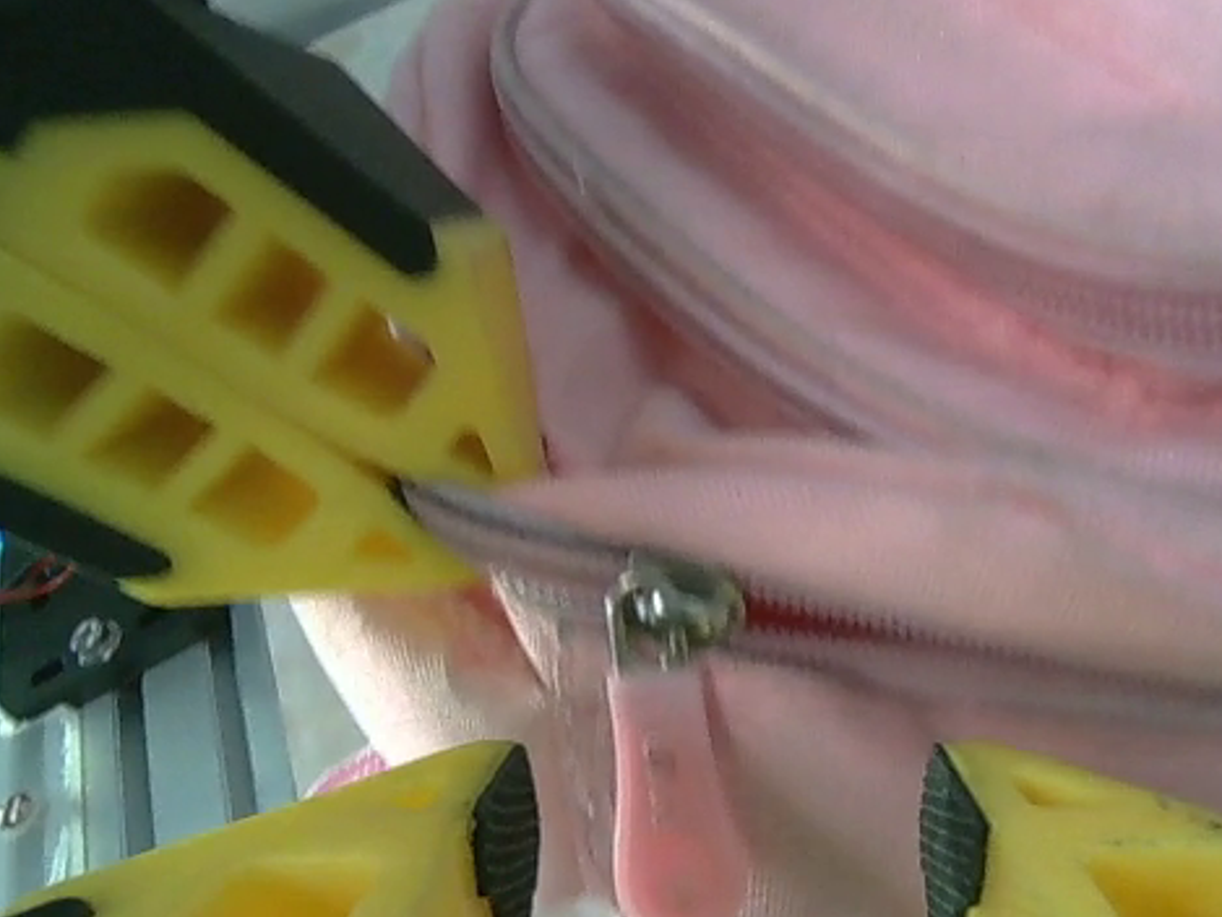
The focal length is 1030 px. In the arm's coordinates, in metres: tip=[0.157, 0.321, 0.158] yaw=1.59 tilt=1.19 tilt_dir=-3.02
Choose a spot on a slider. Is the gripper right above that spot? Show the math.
Slider: at (673, 613)
Going straight down, the gripper lands at: (781, 870)
Offset right in the image ≈ -0.005 m
Offset up in the image ≈ 0.018 m
Image right, in the arm's axes = (cos(yaw), sin(yaw)) = (cos(1.59), sin(1.59)) = (-0.019, 1.000)
Image up, in the arm's axes = (-sin(yaw), cos(yaw)) = (-1.000, -0.019)
Move = offset right × image right + offset up × image up = -0.005 × (-0.019, 1.000) + 0.018 × (-1.000, -0.019) = (-0.018, -0.005) m
New position = tip + move = (0.157, 0.321) + (-0.018, -0.005) = (0.139, 0.316) m
Distance to move = √((-0.018)² + (-0.005)²) = 0.019 m
Lined up (within 0.02 m)? 0.019 < 0.02, so yes
